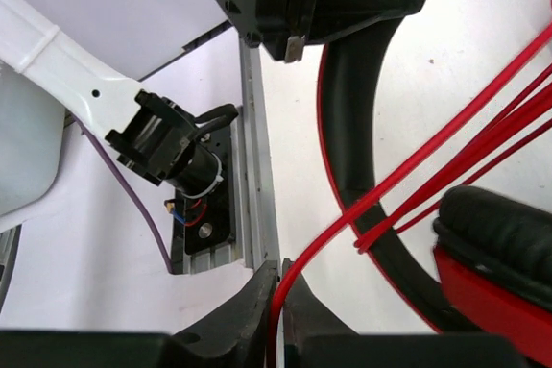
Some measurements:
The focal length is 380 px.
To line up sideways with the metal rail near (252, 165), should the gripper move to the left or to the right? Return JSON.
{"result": "left"}
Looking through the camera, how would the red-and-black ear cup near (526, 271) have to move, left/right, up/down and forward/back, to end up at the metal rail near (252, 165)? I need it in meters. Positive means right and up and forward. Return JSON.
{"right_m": -0.111, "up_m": 0.092, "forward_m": 0.402}
